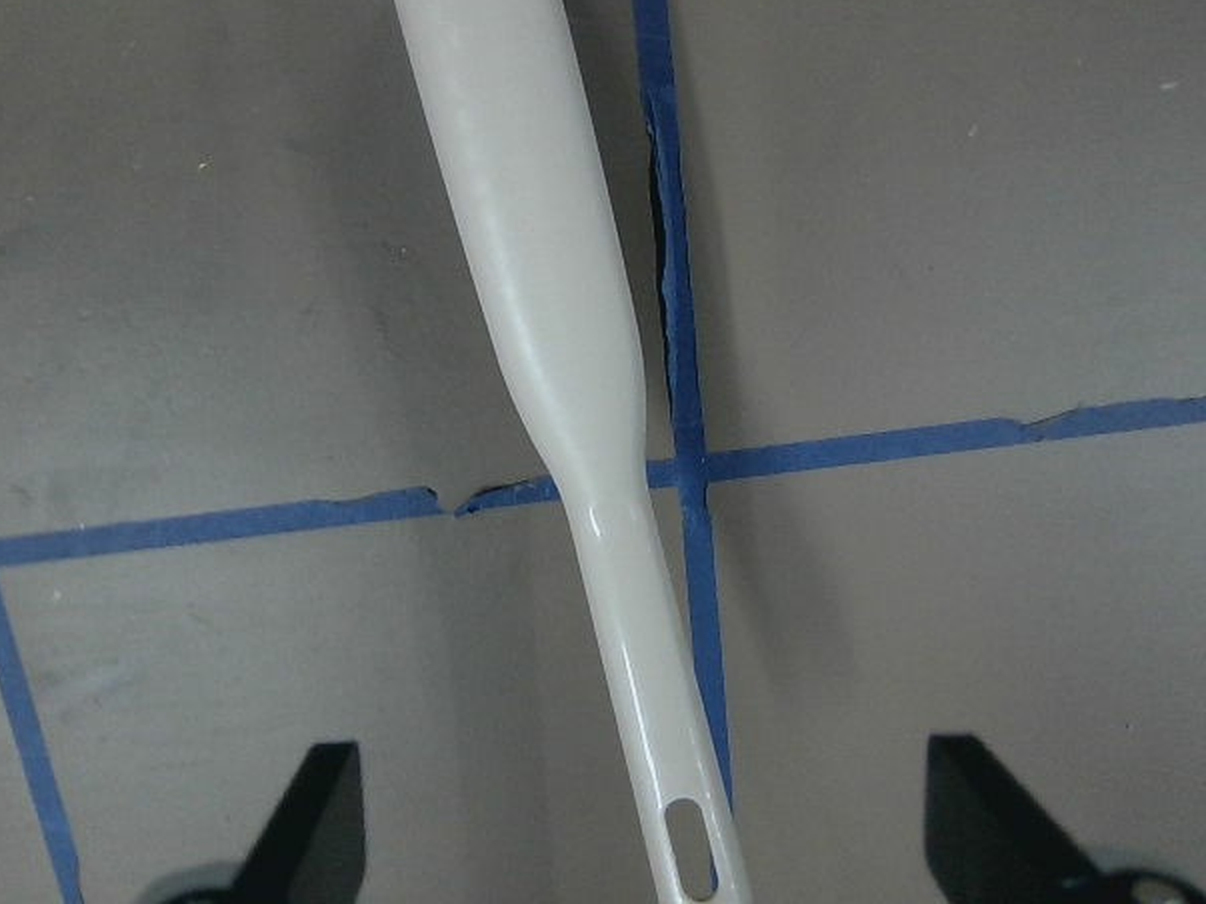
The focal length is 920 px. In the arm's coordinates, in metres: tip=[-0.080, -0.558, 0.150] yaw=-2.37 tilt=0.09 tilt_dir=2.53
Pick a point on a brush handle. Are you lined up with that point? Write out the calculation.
Brush handle: pixel (479, 5)
Where the gripper would land: (611, 584)
Offset right in the image ≈ -0.030 m
Offset up in the image ≈ 0.145 m
Image right, in the arm's axes = (cos(yaw), sin(yaw)) = (cos(-2.37), sin(-2.37)) = (-0.717, -0.697)
Image up, in the arm's axes = (-sin(yaw), cos(yaw)) = (0.697, -0.717)
Move = offset right × image right + offset up × image up = -0.030 × (-0.717, -0.697) + 0.145 × (0.697, -0.717) = (0.123, -0.083) m
Target = tip + move = (-0.080, -0.558) + (0.123, -0.083) = (0.043, -0.641) m
Distance to move = √(0.123² + (-0.083)²) = 0.148 m
Lined up (within 0.02 m)? 0.148 ≥ 0.02, so no
